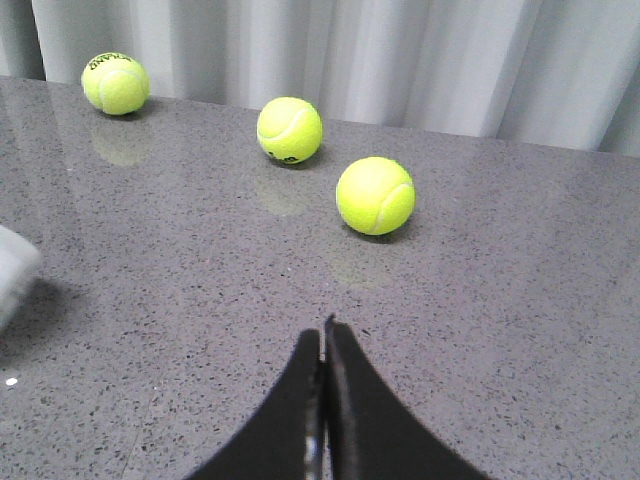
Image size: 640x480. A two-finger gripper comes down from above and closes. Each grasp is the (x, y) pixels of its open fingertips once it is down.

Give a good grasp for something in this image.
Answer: [[329, 205], [420, 196]]

